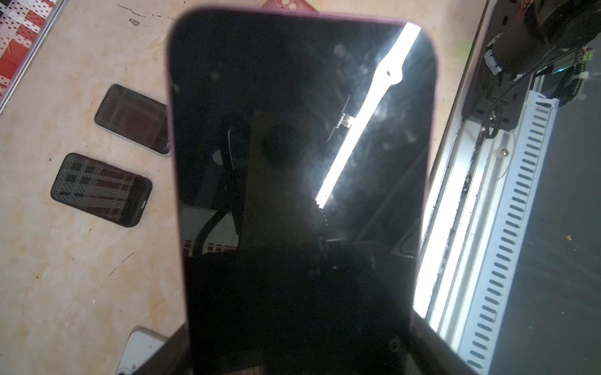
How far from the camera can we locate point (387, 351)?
2.57 inches

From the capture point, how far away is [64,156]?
347mm

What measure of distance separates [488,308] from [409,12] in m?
0.427

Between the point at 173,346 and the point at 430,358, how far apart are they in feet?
0.253

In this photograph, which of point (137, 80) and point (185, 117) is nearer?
point (185, 117)

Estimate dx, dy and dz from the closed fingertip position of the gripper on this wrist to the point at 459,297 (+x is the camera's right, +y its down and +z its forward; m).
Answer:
(0.204, 0.087, 0.183)

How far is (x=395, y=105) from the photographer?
58mm

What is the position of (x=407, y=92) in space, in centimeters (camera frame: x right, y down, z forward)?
(2.8, -2.4, 5.7)

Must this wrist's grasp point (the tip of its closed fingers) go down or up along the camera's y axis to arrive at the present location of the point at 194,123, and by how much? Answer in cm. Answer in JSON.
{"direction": "up", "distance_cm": 6.6}

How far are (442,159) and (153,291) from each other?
457 mm

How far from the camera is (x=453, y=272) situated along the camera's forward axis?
283 millimetres

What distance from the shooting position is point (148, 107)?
1.109 feet

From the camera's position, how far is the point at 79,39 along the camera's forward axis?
1.246 ft

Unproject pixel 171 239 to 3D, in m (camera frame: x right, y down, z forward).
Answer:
(-0.201, 0.075, 0.316)

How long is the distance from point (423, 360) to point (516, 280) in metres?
0.326

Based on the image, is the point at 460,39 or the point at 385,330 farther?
the point at 460,39

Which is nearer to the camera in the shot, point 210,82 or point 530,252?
point 210,82

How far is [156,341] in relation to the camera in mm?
291

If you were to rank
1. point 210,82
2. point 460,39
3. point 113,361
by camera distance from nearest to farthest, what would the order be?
point 210,82 → point 113,361 → point 460,39

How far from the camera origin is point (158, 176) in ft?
1.088

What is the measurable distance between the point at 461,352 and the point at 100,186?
55.4 cm

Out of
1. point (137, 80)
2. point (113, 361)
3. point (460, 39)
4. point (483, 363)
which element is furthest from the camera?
point (137, 80)

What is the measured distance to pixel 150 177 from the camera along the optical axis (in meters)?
0.332

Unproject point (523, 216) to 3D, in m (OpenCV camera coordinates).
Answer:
(0.296, 0.040, 0.285)

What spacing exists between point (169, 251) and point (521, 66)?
1.741 ft

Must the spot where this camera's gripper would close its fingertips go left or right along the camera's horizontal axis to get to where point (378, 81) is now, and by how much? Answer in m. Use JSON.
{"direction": "right", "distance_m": 0.020}

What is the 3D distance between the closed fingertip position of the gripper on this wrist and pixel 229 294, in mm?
46
